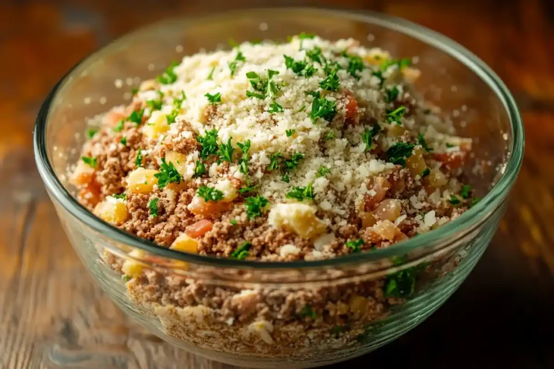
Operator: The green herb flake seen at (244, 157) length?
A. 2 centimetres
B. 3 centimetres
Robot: A
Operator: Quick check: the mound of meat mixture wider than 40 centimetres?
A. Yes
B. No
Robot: B
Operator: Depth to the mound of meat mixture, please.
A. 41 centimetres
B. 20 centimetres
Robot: A
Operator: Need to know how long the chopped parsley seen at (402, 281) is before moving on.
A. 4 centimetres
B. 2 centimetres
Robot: B
